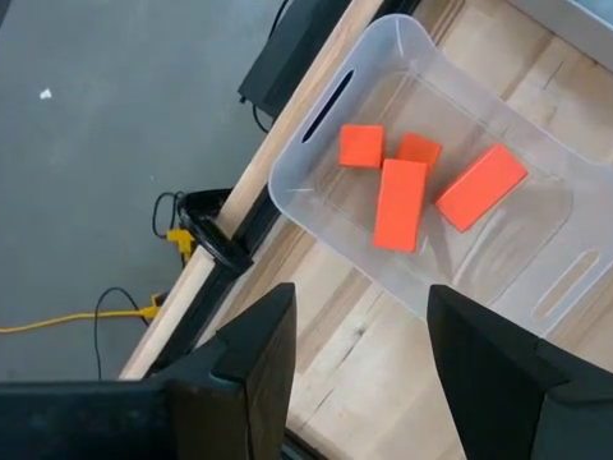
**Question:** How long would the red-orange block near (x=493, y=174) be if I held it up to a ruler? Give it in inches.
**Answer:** 2.4

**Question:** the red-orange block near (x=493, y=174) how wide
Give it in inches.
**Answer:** 1.2

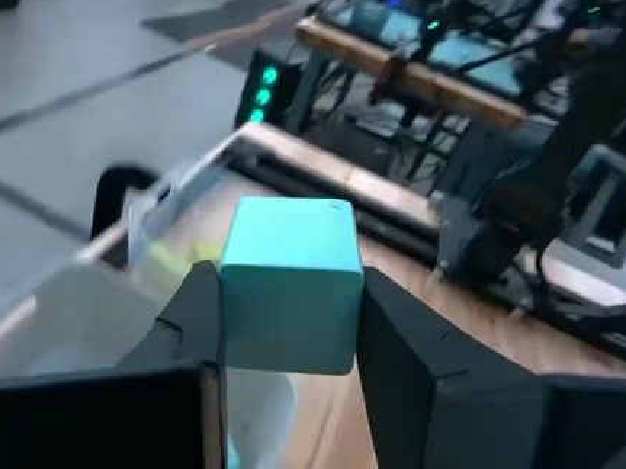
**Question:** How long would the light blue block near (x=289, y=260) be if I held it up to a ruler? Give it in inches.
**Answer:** 1.6

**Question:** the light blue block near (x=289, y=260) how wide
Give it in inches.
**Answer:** 1.1

